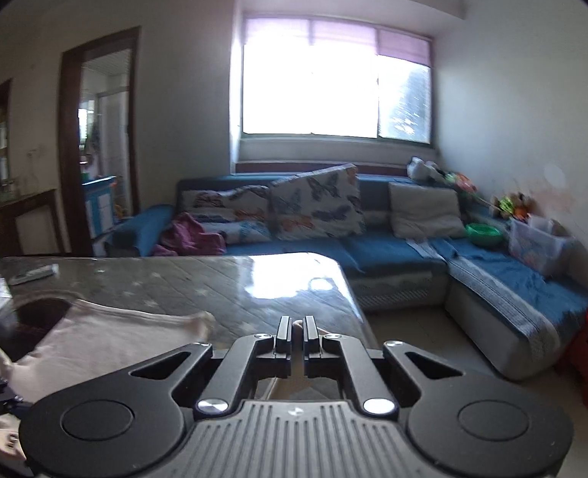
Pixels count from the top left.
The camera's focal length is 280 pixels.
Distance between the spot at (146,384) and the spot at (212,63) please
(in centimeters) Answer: Best guess: 226.1cm.
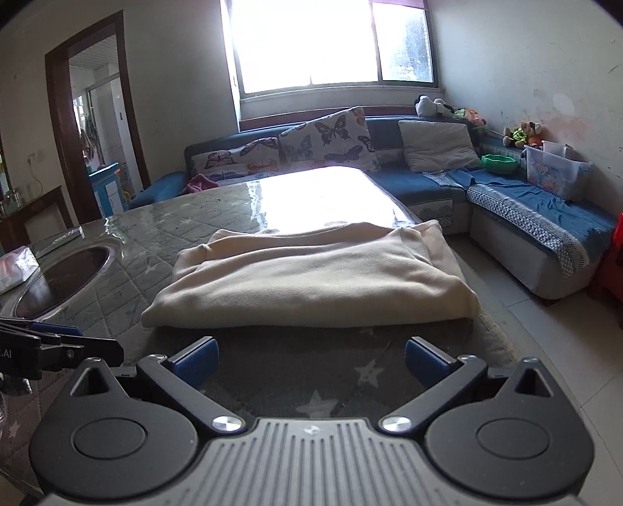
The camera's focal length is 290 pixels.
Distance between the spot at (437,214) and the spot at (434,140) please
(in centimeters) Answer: Best guess: 72.9cm.
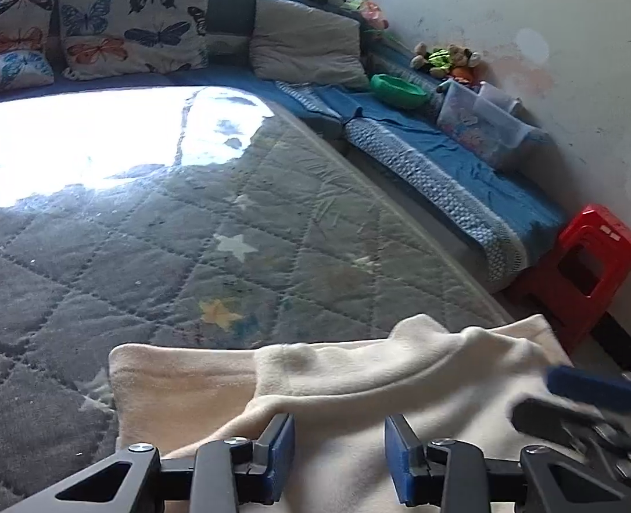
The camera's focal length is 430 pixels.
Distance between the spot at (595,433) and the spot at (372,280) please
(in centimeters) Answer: Best guess: 17.6cm.
